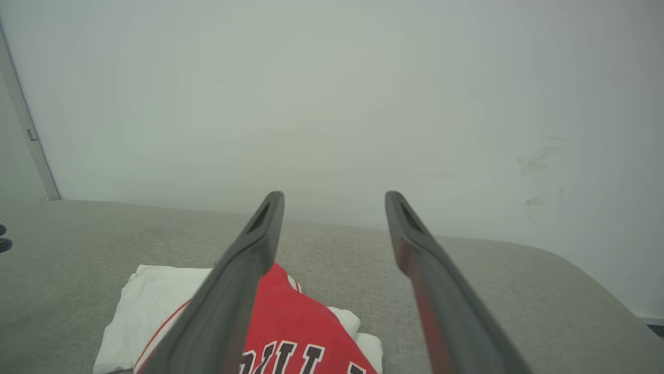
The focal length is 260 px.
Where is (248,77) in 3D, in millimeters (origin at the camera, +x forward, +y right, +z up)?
(578, -190, 245)

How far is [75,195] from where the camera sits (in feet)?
2.617

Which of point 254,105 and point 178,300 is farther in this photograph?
point 254,105

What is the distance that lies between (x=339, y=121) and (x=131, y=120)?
564 mm

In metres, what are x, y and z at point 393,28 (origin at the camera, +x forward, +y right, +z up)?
(0.501, 0.125, 0.310)

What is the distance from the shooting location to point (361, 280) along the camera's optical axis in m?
0.321

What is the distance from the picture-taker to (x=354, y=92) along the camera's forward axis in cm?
55.2

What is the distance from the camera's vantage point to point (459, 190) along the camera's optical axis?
1.920ft

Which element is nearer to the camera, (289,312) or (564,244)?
(289,312)

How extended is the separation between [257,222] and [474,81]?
1.864ft

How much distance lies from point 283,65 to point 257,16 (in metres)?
0.111

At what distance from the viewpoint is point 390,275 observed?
1.096ft

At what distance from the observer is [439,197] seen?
1.962 feet

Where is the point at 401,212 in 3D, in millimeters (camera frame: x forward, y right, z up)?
(92, 26, -10)

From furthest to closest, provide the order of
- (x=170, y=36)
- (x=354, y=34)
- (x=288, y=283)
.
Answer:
(x=170, y=36)
(x=354, y=34)
(x=288, y=283)

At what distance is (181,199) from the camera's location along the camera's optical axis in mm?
725

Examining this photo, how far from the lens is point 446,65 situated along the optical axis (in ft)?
1.660

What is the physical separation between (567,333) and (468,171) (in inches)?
14.42

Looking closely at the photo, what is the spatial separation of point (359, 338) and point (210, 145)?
1.927 feet

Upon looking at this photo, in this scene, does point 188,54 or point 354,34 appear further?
point 188,54

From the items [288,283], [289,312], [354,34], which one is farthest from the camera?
[354,34]

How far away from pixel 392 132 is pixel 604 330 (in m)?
0.447

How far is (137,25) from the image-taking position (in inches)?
22.81
